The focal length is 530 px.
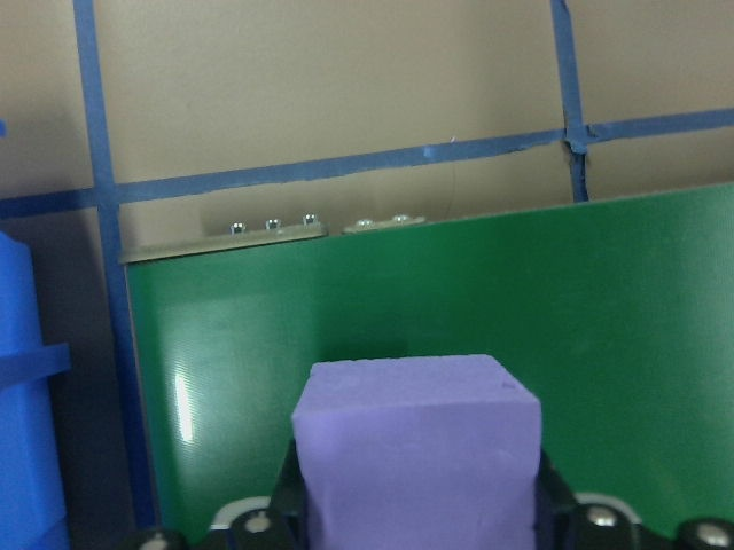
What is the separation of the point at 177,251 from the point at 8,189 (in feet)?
0.436

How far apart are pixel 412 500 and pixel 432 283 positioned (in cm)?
8.9

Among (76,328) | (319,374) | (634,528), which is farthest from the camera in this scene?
(76,328)

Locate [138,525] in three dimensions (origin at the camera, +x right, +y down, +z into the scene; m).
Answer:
(-0.118, 0.126, 0.267)

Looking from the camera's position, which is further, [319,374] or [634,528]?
[319,374]

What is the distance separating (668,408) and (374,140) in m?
0.180

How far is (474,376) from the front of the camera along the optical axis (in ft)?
0.507

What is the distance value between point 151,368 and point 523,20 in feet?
0.809

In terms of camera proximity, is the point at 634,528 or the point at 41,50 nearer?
the point at 634,528

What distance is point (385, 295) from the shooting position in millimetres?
204

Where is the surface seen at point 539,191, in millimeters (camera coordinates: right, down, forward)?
(87, -43, 276)

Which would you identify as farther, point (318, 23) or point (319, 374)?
point (318, 23)

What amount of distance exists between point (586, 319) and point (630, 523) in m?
0.111

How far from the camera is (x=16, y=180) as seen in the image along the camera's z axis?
268mm

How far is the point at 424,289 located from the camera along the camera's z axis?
205mm

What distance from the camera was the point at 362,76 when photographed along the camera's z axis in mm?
274

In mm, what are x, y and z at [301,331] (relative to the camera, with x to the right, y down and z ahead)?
(-27, 22, 203)

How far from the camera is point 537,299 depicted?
20.7 cm

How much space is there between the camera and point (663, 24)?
10.98 inches

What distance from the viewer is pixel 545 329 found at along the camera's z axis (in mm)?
206

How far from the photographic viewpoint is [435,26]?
0.904 feet

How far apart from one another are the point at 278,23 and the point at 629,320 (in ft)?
0.721

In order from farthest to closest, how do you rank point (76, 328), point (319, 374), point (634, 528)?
point (76, 328)
point (319, 374)
point (634, 528)
